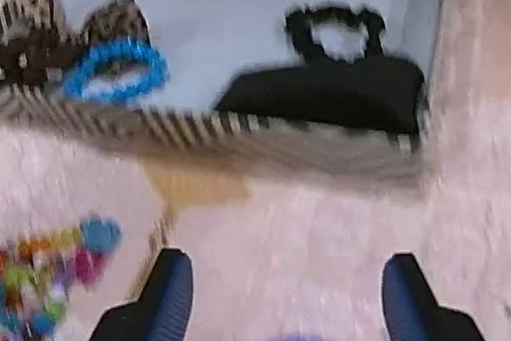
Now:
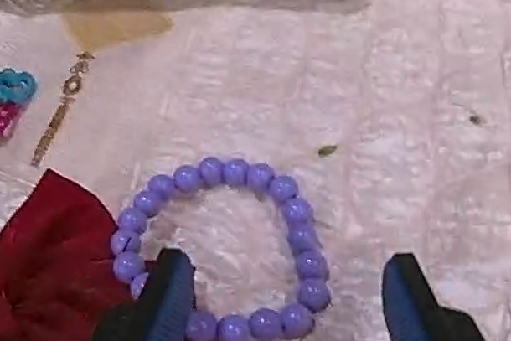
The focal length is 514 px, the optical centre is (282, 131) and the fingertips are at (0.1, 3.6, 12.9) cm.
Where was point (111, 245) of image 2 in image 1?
out of view
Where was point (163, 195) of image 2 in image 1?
out of view
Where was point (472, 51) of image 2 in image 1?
out of view
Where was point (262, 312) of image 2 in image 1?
out of view
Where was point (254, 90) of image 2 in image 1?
[329, 275]
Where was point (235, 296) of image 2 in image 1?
out of view
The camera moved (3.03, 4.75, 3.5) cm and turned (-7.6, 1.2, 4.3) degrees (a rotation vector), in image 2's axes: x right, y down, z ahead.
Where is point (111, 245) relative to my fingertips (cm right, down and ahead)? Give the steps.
Match in image 1: out of view, so can't triangulate
Estimated depth ≈ 14.5 cm
Right of the camera ≈ -5.1 cm
Down from the camera ≈ 3.4 cm
Offset = (right, down, depth) − fingertips = (-5.1, 3.4, 14.5) − (0.1, 3.6, 12.9) = (-5.2, -0.2, 1.6) cm
Between the fingers? no
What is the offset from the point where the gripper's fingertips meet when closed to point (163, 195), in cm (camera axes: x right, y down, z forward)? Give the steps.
Match in image 1: out of view, so can't triangulate
Estimated depth ≈ 16.5 cm
Right of the camera = (x − centre x) × depth ÷ focal length = (163 − 282) × 16.5 ÷ 514 = -3.8 cm
Down from the camera = (y − centre y) × depth ÷ focal length = (195 − 131) × 16.5 ÷ 514 = 2.1 cm
Offset = (right, down, depth) − fingertips = (-3.8, 2.1, 16.5) − (0.1, 3.6, 12.9) = (-3.9, -1.5, 3.6) cm
Between the fingers? no
